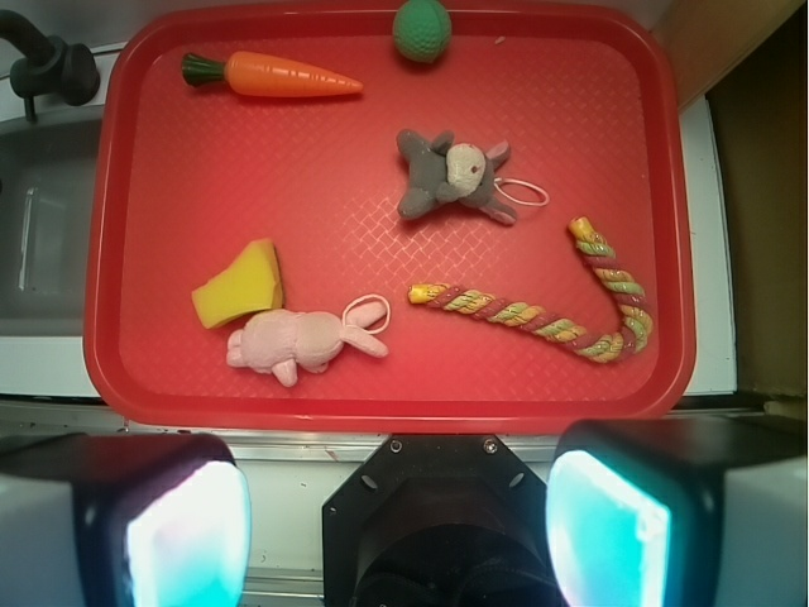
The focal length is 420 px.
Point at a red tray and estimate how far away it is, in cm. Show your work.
Pixel: (379, 391)
Edges: (95, 213), (685, 218)
Apparent size = √((685 - 95)² + (218 - 213)²) = 590 px
Actual size ≈ 42.0 cm
Distance from the camera = focal length · actual size / apparent size = 420 · 42.0 / 590 = 29.9 cm
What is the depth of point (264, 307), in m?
0.272
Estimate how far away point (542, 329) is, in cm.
27.2
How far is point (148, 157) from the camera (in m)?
0.309
